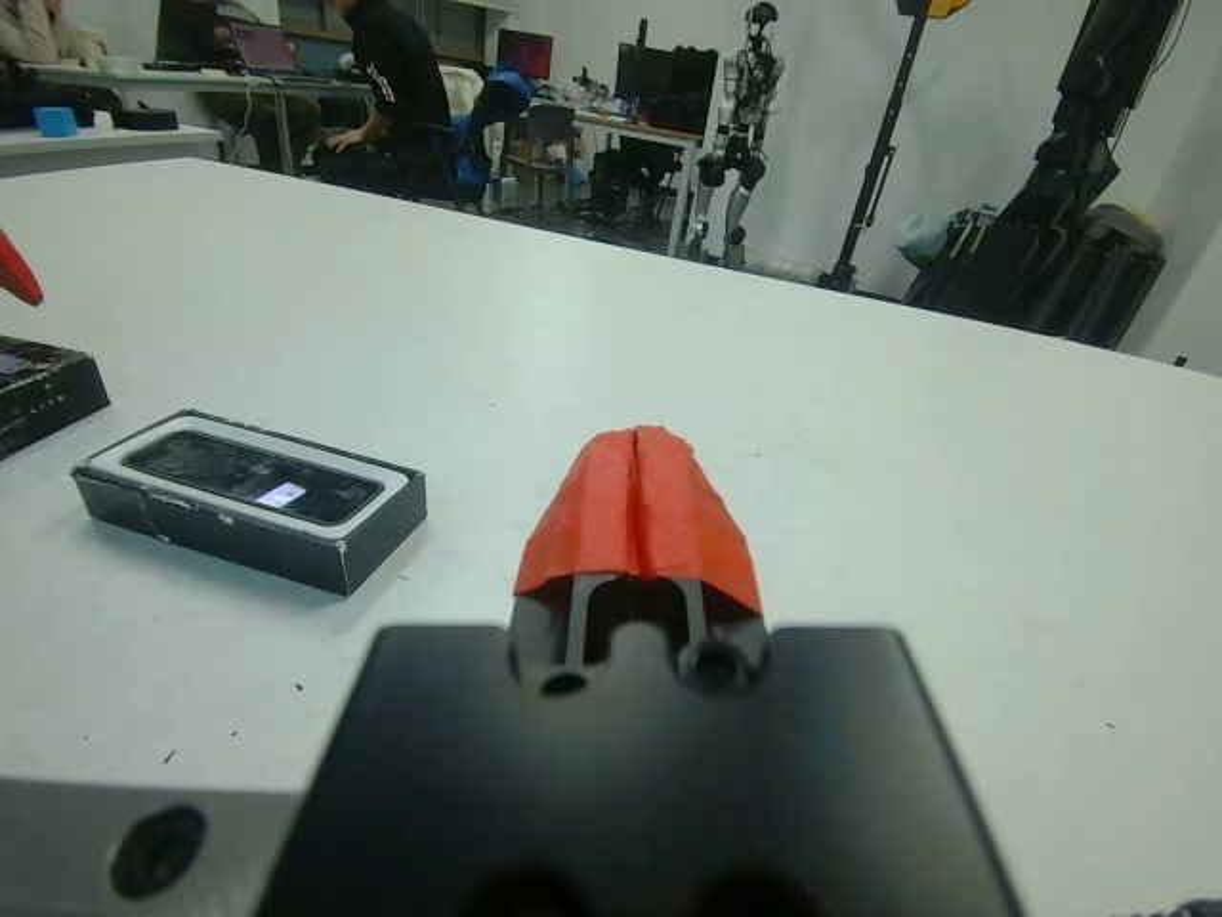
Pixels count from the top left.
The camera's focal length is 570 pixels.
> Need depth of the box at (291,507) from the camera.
Around 7.4 inches
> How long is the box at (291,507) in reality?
Around 4.2 inches
